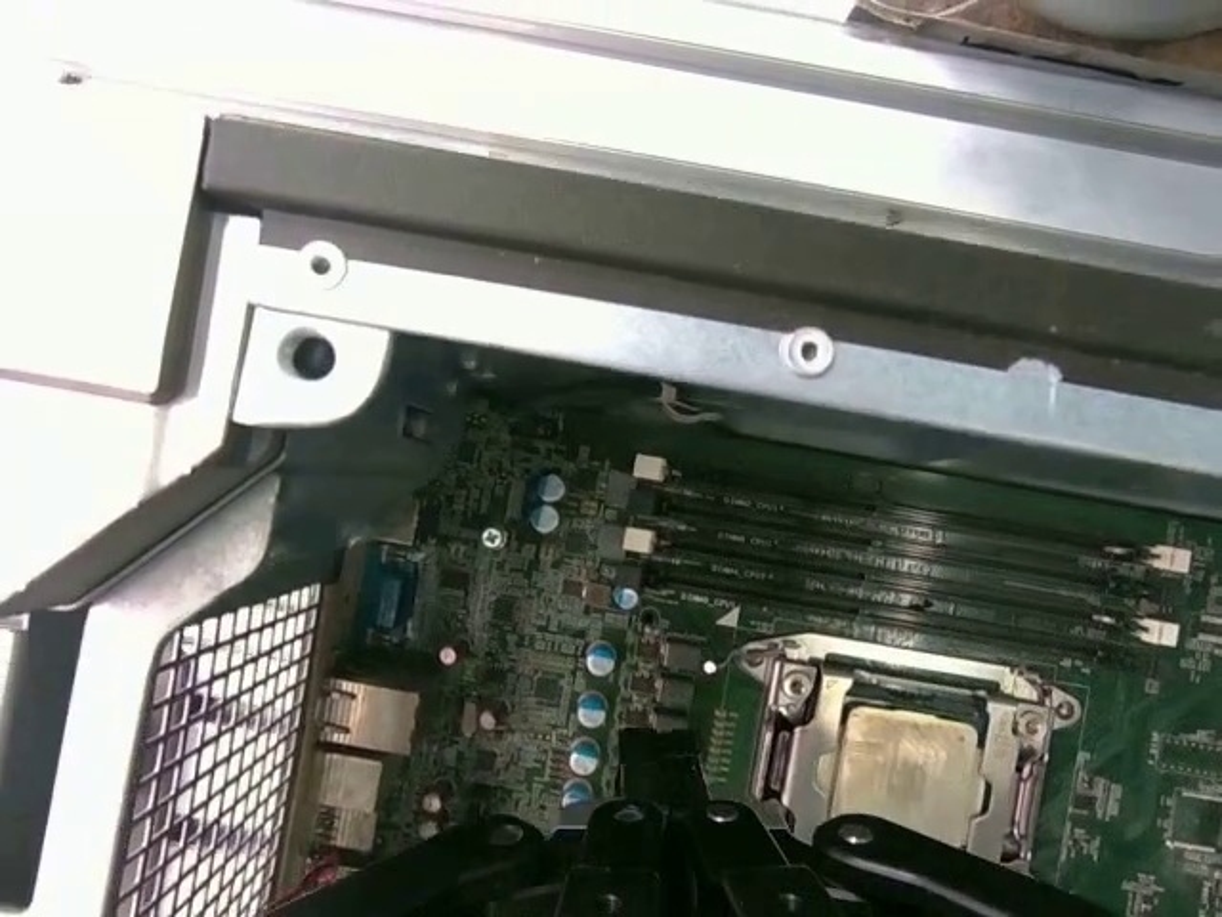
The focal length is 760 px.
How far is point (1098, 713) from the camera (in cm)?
22.3
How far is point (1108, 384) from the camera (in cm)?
7.6
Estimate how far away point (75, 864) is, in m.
0.090
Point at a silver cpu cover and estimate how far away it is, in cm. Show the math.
Position in the image: (930, 744)
Endpoints: (761, 729), (1044, 773)
Span in pixels = sqrt((1044 - 761)^2 + (773 - 729)^2) = 286 px
Actual span ≈ 8.3 cm
Distance from the camera = focal length * actual span / span in pixels = 760 * 8.3 / 286 = 22.1 cm
